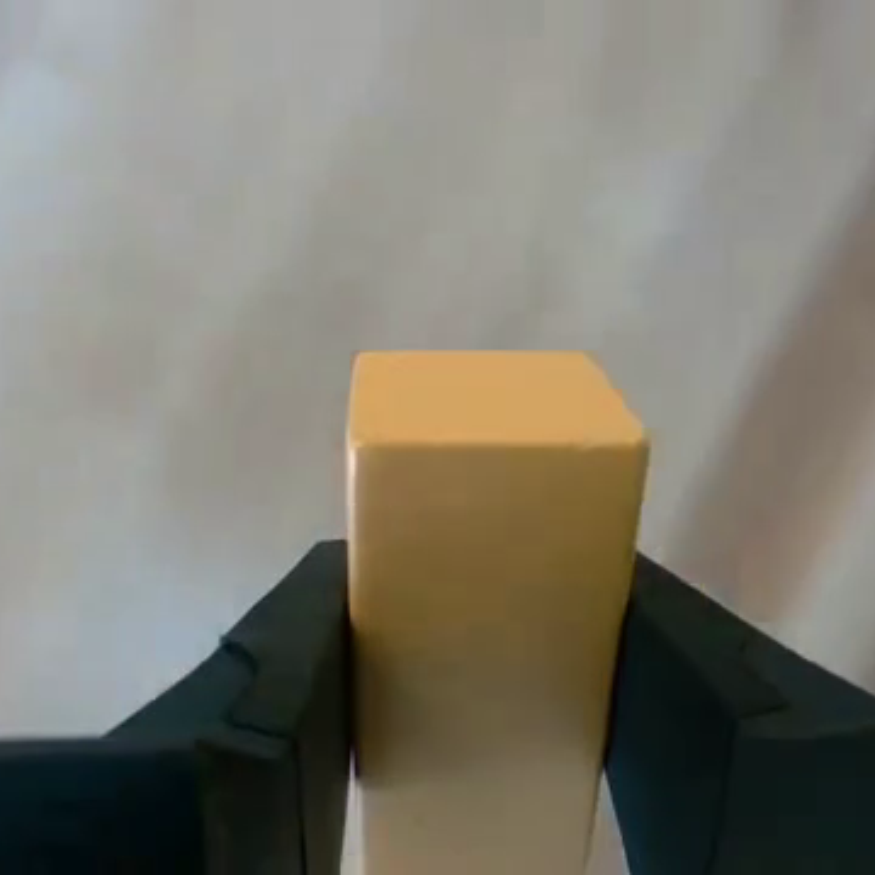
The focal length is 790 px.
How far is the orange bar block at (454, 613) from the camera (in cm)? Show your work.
True size ≈ 2.8 cm
Endpoints: (351, 613), (621, 613)
Size in the image = 621 − 351 = 270 px
Distance = focal length × true size ÷ size in the image = 790 × 2.8 ÷ 270 = 8.2 cm
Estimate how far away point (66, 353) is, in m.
0.208
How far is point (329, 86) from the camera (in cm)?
20.8
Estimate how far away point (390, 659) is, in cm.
8.5
